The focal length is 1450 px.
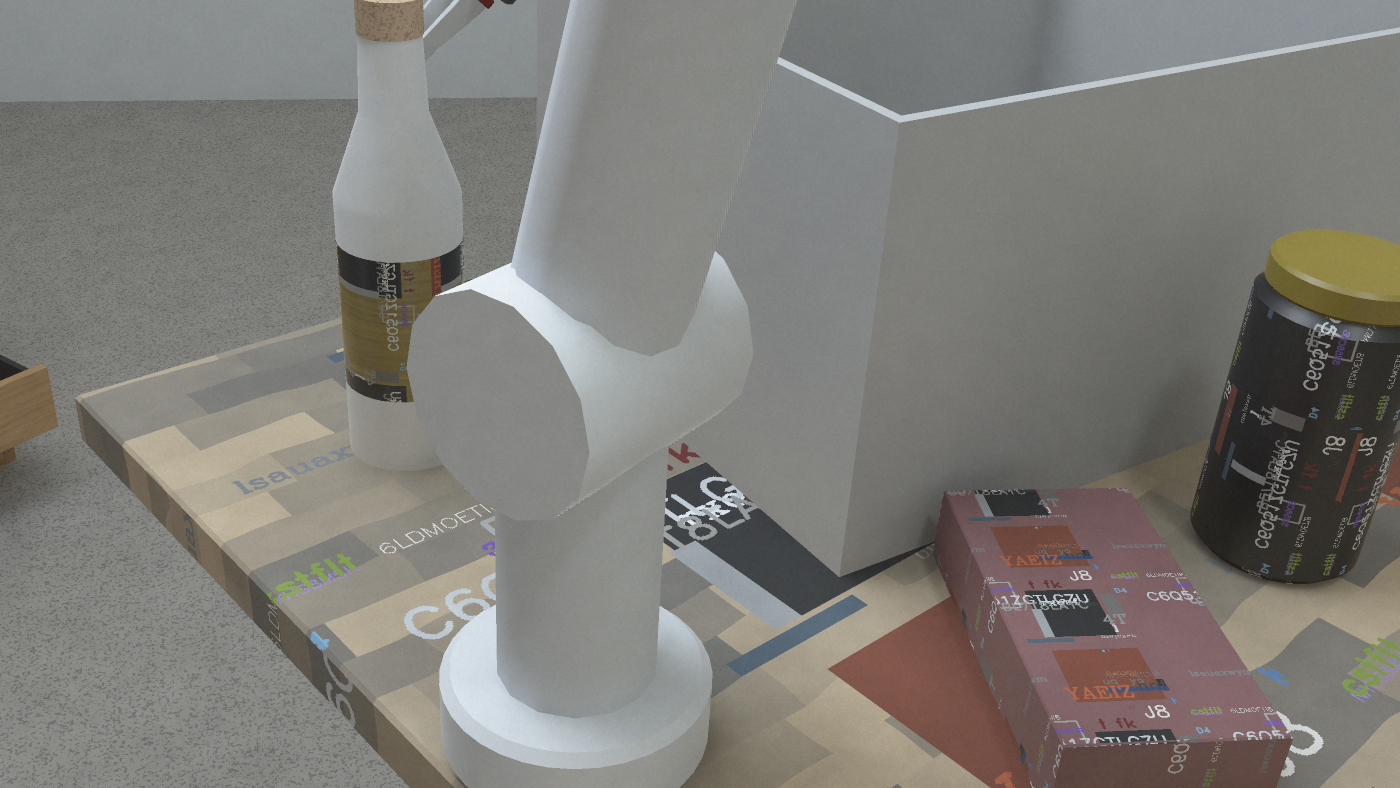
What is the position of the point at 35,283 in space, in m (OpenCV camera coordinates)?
(-1.122, -0.187, 2.456)

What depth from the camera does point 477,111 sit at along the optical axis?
10.917 feet

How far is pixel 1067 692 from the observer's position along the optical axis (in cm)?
55.7

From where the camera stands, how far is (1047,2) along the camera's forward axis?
3.287 ft

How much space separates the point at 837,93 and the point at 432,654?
11.31 inches

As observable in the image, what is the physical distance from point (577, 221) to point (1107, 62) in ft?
2.130

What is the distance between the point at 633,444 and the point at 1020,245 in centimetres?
25.2

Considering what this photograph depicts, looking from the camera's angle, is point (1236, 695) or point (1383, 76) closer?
point (1236, 695)

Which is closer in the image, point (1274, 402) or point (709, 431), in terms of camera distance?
point (1274, 402)

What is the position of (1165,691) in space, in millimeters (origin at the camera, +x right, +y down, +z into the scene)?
(179, 115, 560)

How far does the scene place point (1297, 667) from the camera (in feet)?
2.090

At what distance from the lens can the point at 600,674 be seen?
52.5cm

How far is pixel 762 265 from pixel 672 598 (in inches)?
6.18

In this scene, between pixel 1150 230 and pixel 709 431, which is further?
pixel 709 431

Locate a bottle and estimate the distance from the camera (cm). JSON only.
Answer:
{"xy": [392, 233], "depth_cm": 66.5}

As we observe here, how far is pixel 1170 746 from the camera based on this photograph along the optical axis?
0.537 metres

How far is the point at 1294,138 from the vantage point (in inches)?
28.32

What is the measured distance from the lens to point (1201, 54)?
35.78 inches
